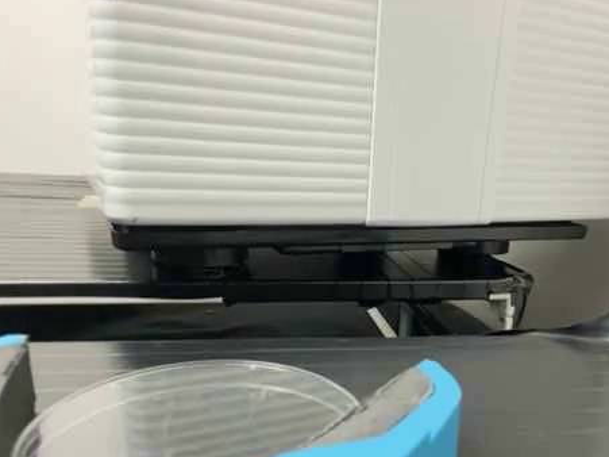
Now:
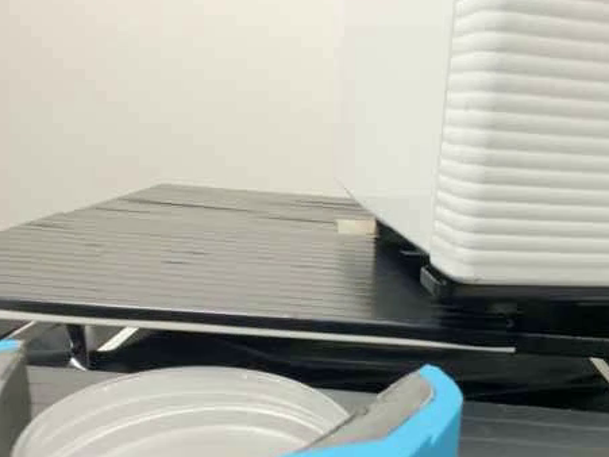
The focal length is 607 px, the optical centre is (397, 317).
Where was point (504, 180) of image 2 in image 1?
[143, 113]
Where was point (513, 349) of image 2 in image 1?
[221, 299]
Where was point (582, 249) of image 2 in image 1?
[246, 186]
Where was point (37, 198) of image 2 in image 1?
out of view
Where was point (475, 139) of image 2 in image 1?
[104, 70]
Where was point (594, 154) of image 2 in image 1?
[240, 89]
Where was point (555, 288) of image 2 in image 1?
[232, 229]
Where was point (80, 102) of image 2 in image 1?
out of view
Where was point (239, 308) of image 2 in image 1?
out of view
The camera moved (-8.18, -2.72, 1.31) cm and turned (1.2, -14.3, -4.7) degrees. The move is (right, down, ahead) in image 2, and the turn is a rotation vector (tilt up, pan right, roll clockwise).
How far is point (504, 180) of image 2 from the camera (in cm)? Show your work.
In image 1: (143, 113)
Lens distortion: small
Corrected for the turn = (143, 113) rotated by (-1.2, 14.3, 4.7) degrees = (324, 127)
Shift in x = 324 - 504 = -180 px
Pixels from centre = 324 - 397 = -73 px
Depth = (focal length * move right - pixels from centre * move ahead) / shift = (607 * (-8.18) - (-73) * 1.31) / (-180) = (-4965.26 - (-95.63)) / (-180) = -4869.63 / (-180) = 27.1 cm
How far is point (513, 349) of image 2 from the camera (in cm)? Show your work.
In image 1: (221, 299)
Lens distortion: small
Corrected for the turn = (221, 299) rotated by (-1.2, 14.3, 4.7) degrees = (379, 305)
Shift in x = 379 - 513 = -134 px
Pixels from centre = 379 - 397 = -18 px
Depth = (focal length * move right - pixels from centre * move ahead) / shift = (607 * (-8.18) - (-18) * 1.31) / (-134) = (-4965.26 - (-23.58)) / (-134) = -4941.68 / (-134) = 36.9 cm
